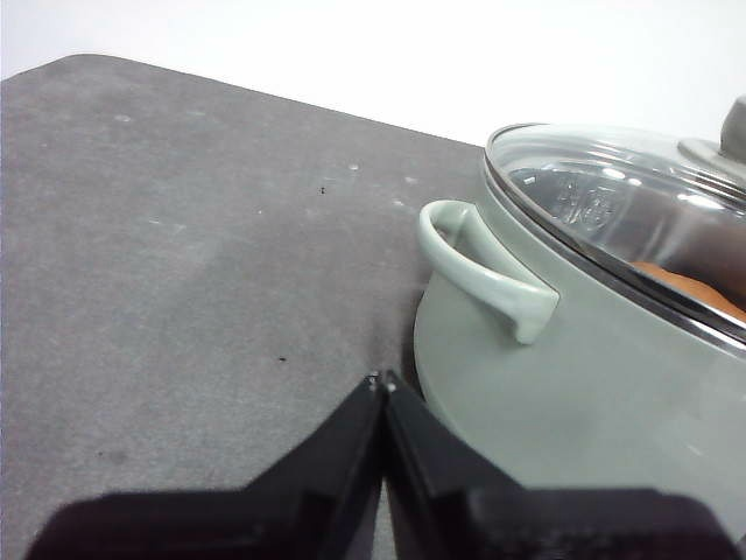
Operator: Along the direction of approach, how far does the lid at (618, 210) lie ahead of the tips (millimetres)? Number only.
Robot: 205
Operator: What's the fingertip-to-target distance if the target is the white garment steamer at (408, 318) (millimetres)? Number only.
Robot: Not in the image.
